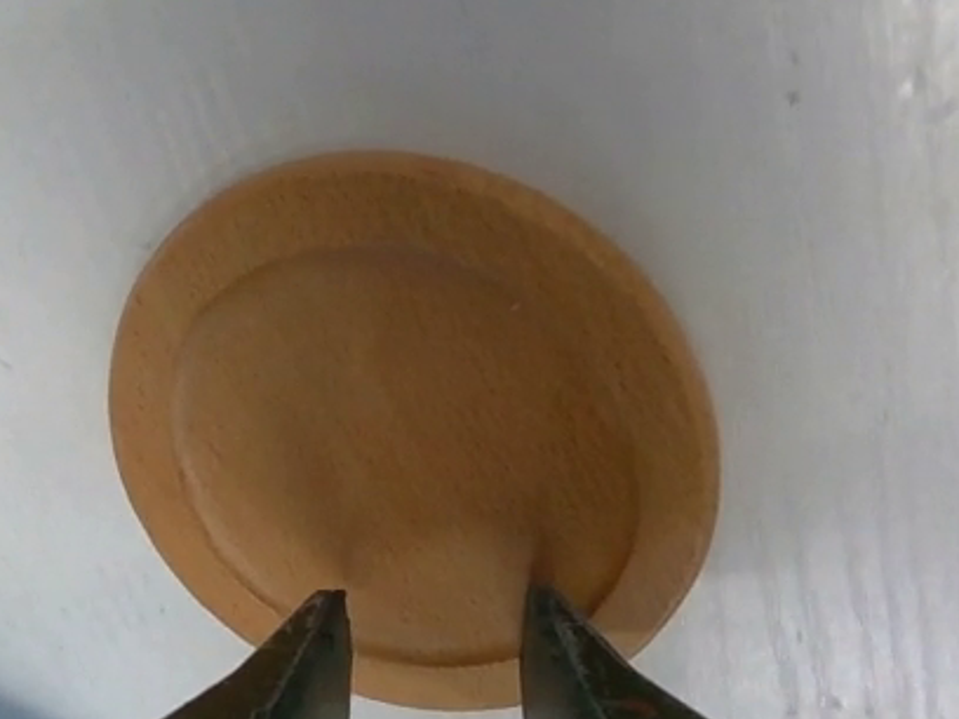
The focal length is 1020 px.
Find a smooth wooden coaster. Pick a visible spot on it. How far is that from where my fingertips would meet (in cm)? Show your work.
Where the fingertips would meet: pixel (434, 607), depth ≈ 14.9 cm
Smooth wooden coaster: pixel (410, 405), depth ≈ 14.0 cm
Ahead = object depth − fingertip depth = 14.0 − 14.9 = -0.9 cm
Right of the fingertips ≈ -0.3 cm
Down from the fingertips ≈ -2.9 cm
Distance = √(ahead² + right² + down²) = √((-0.9)² + (-0.3)² + (-2.9)²) = 3.1 cm
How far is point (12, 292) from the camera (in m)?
0.152
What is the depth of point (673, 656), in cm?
15.9
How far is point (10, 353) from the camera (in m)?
0.159
